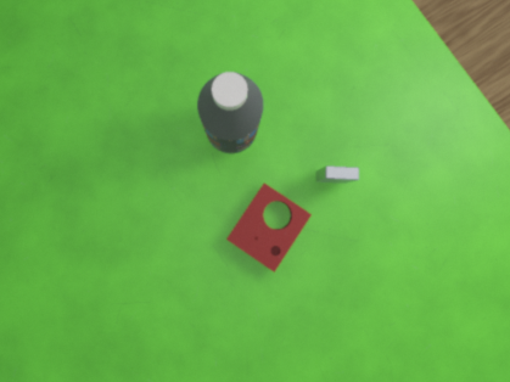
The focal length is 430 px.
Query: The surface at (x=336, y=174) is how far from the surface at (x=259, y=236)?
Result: 11.3 centimeters
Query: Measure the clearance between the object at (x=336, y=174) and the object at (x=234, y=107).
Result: 8.4 centimeters
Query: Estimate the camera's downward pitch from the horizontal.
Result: 86 deg
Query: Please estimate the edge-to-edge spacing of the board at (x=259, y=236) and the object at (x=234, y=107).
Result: 4.6 centimeters
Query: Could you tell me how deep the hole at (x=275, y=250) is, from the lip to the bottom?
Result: 1.3 centimeters
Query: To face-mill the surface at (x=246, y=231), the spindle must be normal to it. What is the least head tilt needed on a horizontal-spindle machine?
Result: 90 deg
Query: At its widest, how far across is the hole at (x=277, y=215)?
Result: 3.3 centimeters
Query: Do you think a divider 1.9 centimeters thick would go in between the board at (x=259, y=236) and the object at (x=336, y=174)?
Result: Yep
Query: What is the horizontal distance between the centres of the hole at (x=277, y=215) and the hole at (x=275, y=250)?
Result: 4.1 centimeters
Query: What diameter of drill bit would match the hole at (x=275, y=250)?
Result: 1.2 centimeters
